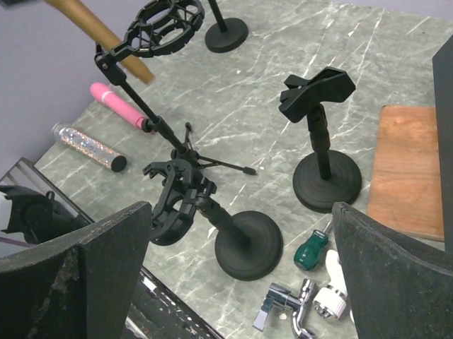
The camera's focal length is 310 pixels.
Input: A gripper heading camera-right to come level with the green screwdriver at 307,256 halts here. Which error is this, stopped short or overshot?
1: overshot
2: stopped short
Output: 2
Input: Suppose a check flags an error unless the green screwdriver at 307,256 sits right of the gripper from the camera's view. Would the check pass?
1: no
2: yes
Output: 2
